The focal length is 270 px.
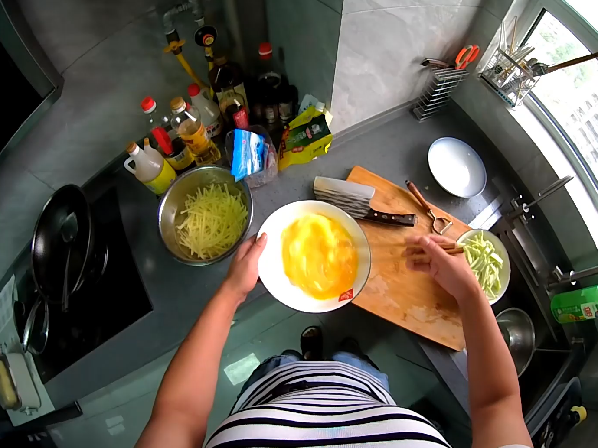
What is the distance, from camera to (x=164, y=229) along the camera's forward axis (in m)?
0.575

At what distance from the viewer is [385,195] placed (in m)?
0.667

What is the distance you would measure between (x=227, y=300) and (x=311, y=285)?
147 mm

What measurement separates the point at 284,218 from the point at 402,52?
0.479 meters

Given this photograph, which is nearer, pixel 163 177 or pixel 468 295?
pixel 468 295

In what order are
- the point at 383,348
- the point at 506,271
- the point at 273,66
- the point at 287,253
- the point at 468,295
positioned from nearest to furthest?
1. the point at 468,295
2. the point at 287,253
3. the point at 506,271
4. the point at 273,66
5. the point at 383,348

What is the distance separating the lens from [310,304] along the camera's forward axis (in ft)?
1.426

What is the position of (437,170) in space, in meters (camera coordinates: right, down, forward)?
(0.386, -0.151, 0.666)

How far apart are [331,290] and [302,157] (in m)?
0.358

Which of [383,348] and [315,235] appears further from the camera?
[383,348]

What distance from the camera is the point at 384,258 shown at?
0.618m

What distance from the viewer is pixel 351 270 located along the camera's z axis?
1.549 feet

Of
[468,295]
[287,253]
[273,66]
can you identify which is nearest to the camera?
[468,295]

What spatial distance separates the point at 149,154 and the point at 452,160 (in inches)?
32.04

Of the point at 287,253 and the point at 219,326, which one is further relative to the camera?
the point at 287,253

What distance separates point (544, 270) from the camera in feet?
1.944

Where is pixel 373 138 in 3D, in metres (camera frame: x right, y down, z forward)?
(0.221, -0.259, 0.752)

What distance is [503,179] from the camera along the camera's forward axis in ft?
2.309

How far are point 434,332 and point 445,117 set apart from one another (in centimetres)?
69.0

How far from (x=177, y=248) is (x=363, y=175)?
504 mm

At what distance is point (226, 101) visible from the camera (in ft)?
1.923

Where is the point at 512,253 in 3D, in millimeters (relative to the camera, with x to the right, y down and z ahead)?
(700, 102, 670)

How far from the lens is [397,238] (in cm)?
62.8
